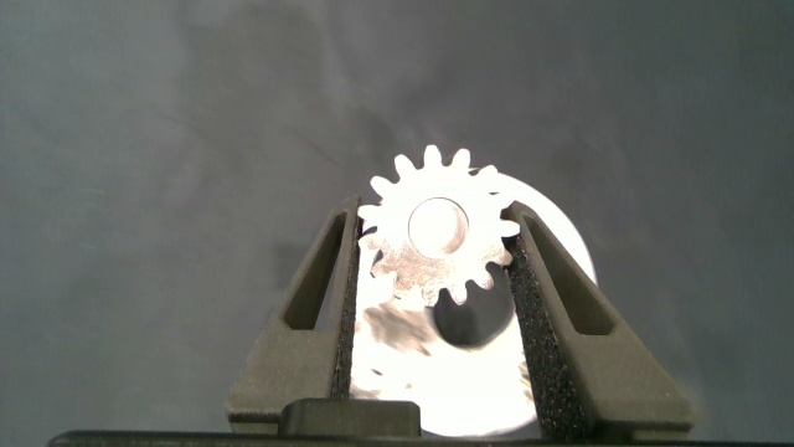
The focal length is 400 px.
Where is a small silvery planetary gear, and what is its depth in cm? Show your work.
Location: (439, 234)
Opposite edges: (372, 249), (510, 202)
Size in the image = sqrt((510 - 372)^2 + (249 - 202)^2) = 146 px
Real size ≈ 3.9 cm
Distance = focal length * real size / size in the image = 400 * 3.9 / 146 = 10.7 cm
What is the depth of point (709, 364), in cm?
24.4
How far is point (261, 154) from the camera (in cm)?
20.3
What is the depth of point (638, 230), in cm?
23.8
